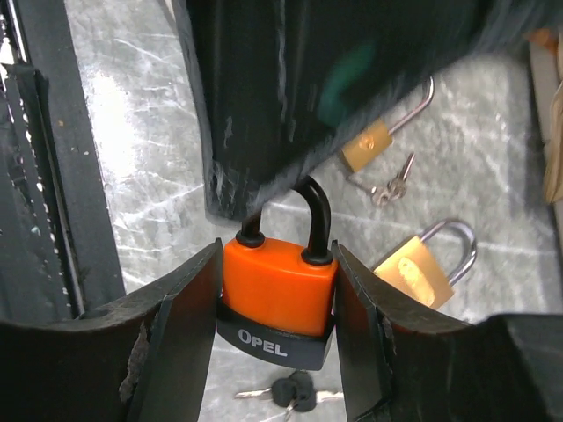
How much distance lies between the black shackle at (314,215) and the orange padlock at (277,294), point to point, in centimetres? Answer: about 3.0 cm
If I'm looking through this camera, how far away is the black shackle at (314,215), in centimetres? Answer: about 11.9 cm
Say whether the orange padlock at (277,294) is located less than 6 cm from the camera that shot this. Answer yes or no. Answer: no
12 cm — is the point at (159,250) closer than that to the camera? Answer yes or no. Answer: no
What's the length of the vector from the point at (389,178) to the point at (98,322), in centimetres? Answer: about 28.0 cm
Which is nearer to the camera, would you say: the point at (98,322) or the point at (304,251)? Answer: the point at (98,322)
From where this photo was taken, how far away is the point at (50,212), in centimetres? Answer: about 25.7 cm
